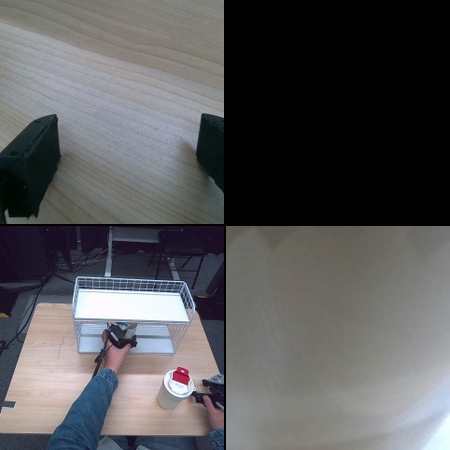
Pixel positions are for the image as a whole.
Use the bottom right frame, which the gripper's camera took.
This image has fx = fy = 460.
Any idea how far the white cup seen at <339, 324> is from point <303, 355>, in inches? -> 0.3 inches
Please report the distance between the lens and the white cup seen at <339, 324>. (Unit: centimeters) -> 5.0 centimeters
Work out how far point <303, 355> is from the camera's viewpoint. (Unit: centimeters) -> 5.5 centimeters
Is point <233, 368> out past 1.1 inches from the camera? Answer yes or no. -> yes
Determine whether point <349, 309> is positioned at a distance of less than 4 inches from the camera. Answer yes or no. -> yes
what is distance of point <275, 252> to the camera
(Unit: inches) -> 1.7 inches
